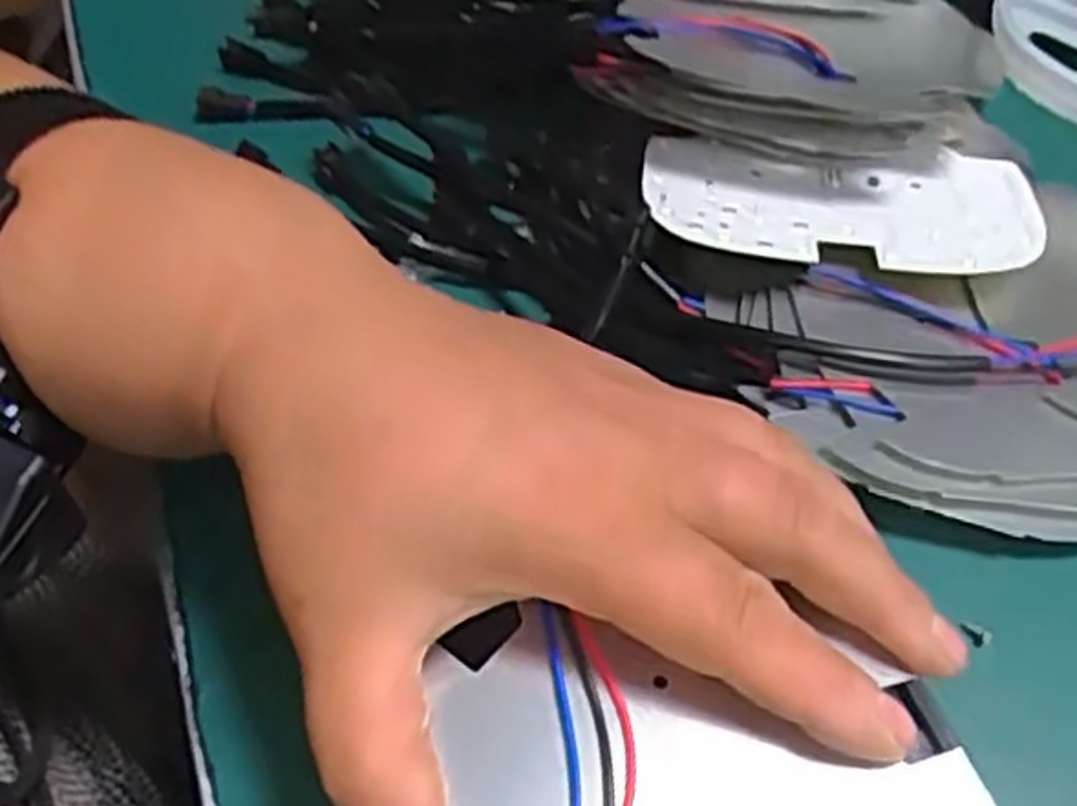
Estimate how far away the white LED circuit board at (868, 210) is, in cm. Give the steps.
Opposite edges: (643, 200), (1043, 216)
Physical span: about 12.6 cm
Apparent span = sqrt((1043 - 643)^2 + (216 - 200)^2) = 400 px
Focal length: about 1130 px
Depth = focal length * physical span / apparent span = 1130 * 12.6 / 400 = 35.6 cm
